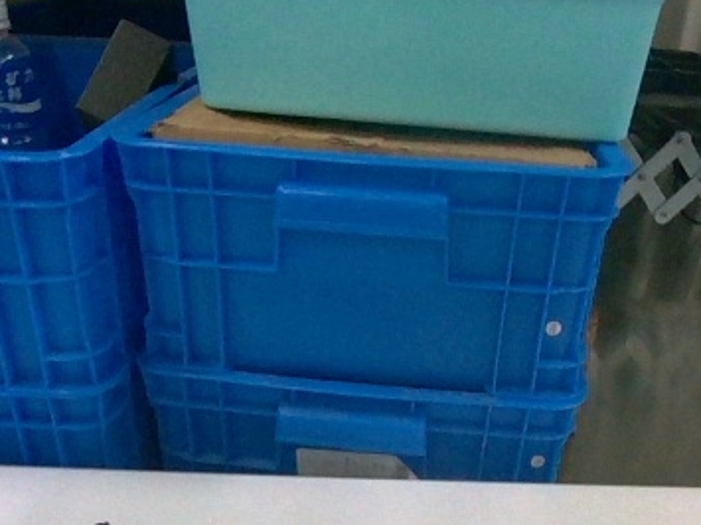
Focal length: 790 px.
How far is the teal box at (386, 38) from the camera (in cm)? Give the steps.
Real span: about 29.7 cm
Edge pixels: (190, 26), (649, 54)
Apparent span = sqrt((649 - 190)^2 + (54 - 26)^2) = 460 px
Depth = focal length * real span / apparent span = 790 * 29.7 / 460 = 51.0 cm
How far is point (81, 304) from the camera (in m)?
0.492
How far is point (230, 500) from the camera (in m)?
0.507
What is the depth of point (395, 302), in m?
0.513
